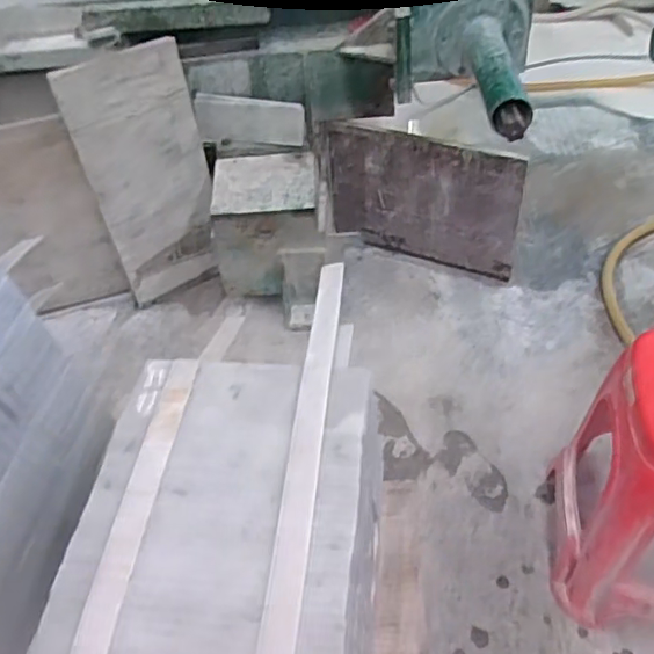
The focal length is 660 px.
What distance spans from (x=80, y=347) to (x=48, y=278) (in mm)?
218

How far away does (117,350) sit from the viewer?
6.191 ft

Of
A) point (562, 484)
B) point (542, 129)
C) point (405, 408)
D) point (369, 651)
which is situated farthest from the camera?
point (542, 129)

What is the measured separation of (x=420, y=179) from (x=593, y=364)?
667mm

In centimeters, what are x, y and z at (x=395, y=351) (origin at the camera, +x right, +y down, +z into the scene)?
(18.4, 6.6, 176.5)

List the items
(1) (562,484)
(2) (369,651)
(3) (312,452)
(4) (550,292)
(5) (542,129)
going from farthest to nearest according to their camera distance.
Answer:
(5) (542,129) > (4) (550,292) > (1) (562,484) > (2) (369,651) > (3) (312,452)

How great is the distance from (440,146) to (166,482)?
1249 mm

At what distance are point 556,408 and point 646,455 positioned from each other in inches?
22.56

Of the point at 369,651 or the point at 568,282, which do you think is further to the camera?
the point at 568,282

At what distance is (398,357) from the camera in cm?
175.4

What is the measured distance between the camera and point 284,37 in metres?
1.74

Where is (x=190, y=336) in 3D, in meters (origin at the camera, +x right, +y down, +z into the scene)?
(-0.389, 0.028, 1.890)

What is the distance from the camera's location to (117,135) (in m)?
1.68

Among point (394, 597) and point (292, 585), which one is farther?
point (394, 597)

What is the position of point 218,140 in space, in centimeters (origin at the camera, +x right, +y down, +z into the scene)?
(-29.5, -50.7, 180.4)

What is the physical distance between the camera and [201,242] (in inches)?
76.43

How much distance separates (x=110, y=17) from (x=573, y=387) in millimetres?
1448

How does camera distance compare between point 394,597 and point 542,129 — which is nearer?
point 394,597

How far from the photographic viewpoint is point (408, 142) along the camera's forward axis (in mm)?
1764

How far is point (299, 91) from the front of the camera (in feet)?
5.77

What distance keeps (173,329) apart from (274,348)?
0.30 m

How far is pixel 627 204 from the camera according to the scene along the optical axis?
212.5 cm

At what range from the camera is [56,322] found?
77.21 inches
